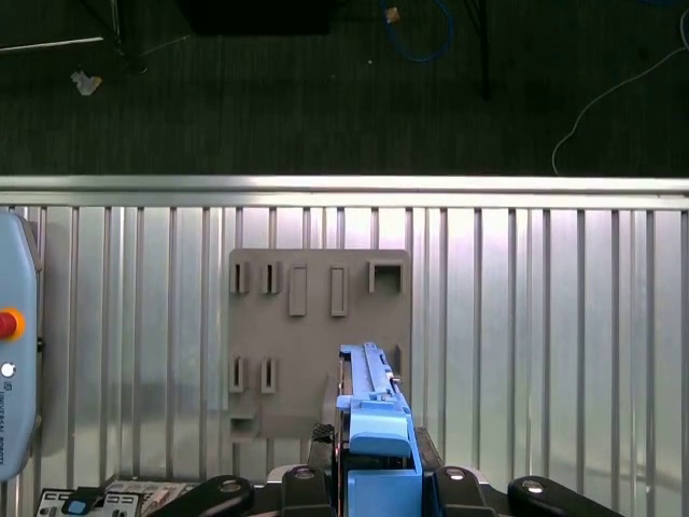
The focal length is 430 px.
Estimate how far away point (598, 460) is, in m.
0.49
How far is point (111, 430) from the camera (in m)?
0.50
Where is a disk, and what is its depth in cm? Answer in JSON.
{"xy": [370, 419], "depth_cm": 12.3}
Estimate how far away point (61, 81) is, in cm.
135.1
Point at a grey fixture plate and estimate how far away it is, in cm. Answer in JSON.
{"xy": [318, 335], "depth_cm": 48.4}
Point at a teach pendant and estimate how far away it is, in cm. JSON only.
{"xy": [10, 345], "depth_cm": 45.9}
